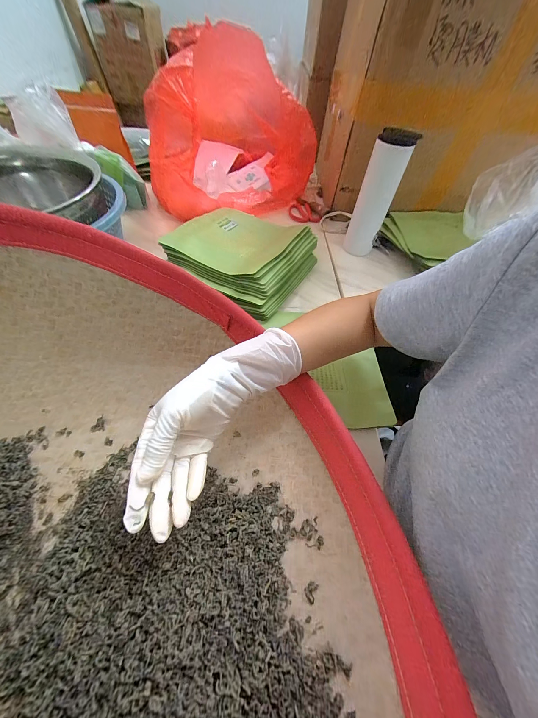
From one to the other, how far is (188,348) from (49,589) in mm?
277

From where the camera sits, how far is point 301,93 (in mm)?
853

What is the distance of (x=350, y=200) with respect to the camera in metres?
0.651

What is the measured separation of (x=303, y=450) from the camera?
1.026 feet

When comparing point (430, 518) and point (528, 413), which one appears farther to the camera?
point (430, 518)

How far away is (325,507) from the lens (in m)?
0.281

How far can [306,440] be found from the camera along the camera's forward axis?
31.6cm

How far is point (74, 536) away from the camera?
0.258 metres

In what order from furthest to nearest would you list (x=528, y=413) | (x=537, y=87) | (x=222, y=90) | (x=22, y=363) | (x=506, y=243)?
(x=222, y=90), (x=537, y=87), (x=22, y=363), (x=506, y=243), (x=528, y=413)

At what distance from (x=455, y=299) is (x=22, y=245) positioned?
0.466 meters

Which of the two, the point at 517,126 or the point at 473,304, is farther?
the point at 517,126

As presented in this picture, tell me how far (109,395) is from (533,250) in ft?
1.501

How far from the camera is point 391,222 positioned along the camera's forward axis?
0.627m

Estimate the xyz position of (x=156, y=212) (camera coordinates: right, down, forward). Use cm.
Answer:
(-29.2, -38.3, 65.6)

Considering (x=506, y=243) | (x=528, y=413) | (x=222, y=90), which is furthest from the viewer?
(x=222, y=90)

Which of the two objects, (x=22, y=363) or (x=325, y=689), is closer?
(x=325, y=689)

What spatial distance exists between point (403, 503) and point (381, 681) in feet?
0.451

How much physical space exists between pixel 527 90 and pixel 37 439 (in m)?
1.024

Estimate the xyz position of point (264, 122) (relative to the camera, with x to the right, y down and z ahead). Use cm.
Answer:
(-1.1, -65.8, 70.0)

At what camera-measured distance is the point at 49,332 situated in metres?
0.340

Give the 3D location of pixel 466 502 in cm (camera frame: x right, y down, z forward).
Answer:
(14.6, 10.6, 18.7)

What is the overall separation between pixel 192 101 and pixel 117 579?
734mm

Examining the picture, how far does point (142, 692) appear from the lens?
183mm
